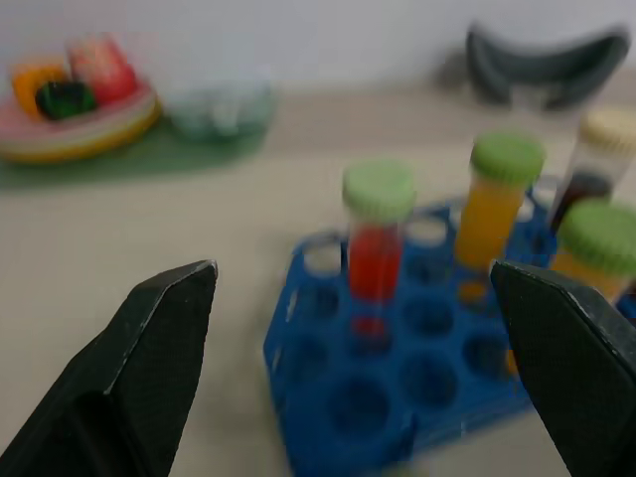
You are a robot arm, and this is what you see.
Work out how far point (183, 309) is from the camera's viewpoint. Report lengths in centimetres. about 8.0 cm
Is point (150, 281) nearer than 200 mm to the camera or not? yes
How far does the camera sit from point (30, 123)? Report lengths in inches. about 17.3 in
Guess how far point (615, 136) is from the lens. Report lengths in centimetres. about 20.8 cm
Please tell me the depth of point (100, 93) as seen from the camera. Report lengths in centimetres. about 47.0 cm
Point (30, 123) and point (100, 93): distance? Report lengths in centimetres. about 8.3 cm
